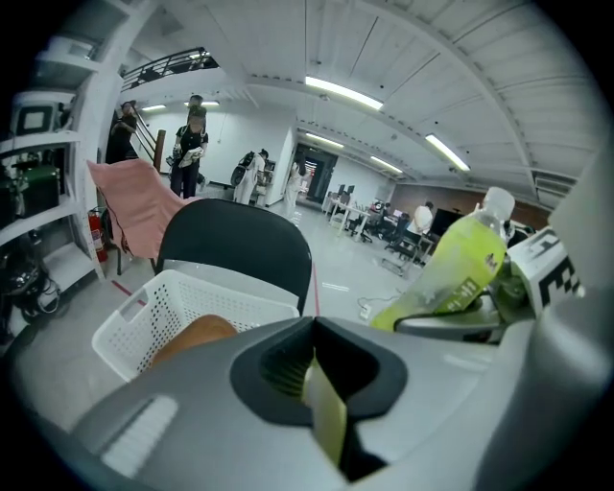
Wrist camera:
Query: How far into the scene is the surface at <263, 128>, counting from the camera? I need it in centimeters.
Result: 308 cm.
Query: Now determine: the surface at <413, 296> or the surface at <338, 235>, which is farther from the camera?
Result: The surface at <338, 235>.
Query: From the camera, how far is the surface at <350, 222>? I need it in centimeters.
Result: 427 cm.
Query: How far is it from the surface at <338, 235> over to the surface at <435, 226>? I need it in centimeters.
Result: 275 cm.
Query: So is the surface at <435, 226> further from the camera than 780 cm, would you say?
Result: No.
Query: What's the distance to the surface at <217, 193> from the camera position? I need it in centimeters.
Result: 302 cm.
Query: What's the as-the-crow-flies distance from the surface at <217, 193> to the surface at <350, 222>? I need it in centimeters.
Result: 372 cm.
